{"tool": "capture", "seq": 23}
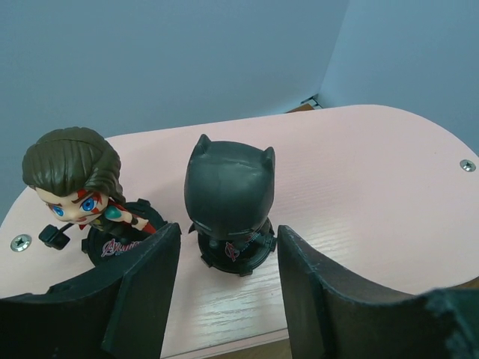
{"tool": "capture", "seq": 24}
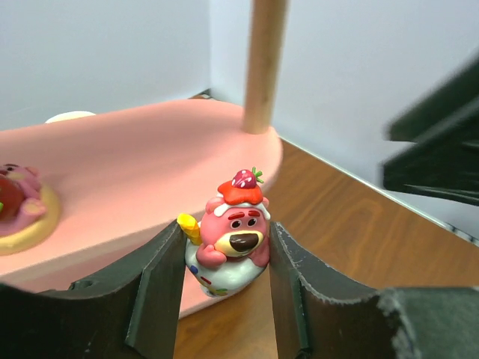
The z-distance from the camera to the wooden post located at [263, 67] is 0.263 m.
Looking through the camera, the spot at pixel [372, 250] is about 0.447 m away.
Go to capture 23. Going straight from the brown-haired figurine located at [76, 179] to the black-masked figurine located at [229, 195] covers 0.069 m.
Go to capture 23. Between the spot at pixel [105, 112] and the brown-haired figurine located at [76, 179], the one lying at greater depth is the spot at pixel [105, 112].
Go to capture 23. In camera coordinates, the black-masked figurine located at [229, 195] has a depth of 0.122 m.
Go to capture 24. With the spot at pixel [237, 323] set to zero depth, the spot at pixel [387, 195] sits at 0.185 m.
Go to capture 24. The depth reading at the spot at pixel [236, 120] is 0.329 m.
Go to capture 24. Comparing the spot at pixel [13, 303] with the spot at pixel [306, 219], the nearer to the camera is the spot at pixel [13, 303].
